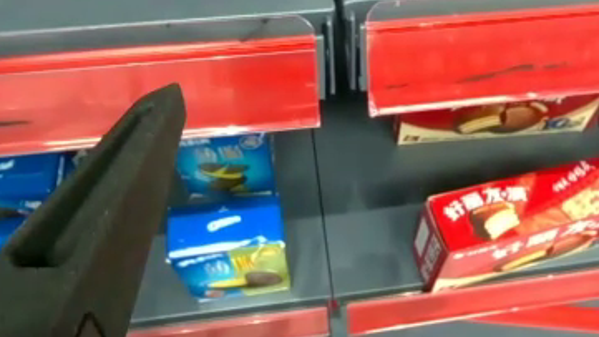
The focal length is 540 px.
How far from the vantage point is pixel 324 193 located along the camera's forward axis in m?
0.640

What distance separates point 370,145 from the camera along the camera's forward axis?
0.666 metres

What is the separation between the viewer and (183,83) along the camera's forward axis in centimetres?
21.2

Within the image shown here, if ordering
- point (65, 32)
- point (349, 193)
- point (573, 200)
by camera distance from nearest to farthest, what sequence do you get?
point (65, 32)
point (573, 200)
point (349, 193)

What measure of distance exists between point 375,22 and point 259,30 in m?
0.044

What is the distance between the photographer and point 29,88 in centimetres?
20.9

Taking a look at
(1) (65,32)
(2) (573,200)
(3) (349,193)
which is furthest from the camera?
(3) (349,193)

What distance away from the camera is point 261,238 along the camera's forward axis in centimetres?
48.3

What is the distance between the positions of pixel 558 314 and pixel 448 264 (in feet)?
0.779

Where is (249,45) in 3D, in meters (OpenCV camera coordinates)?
(-0.018, -0.046, 0.204)

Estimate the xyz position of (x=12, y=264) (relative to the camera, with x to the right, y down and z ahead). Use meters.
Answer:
(-0.039, 0.013, 0.081)

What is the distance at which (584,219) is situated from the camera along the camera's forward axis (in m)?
0.500

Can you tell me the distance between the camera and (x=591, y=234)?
542 mm

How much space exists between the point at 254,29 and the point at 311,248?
1.417 ft

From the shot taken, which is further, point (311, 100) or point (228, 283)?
point (228, 283)

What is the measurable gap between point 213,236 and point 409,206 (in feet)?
0.796

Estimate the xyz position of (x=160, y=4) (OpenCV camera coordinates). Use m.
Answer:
(-0.052, -0.063, 0.208)

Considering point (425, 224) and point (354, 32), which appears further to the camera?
point (425, 224)

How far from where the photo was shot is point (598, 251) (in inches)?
22.71

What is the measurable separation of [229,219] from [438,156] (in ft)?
0.944

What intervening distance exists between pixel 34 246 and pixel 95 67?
0.135 m

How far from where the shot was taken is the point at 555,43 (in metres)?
0.212
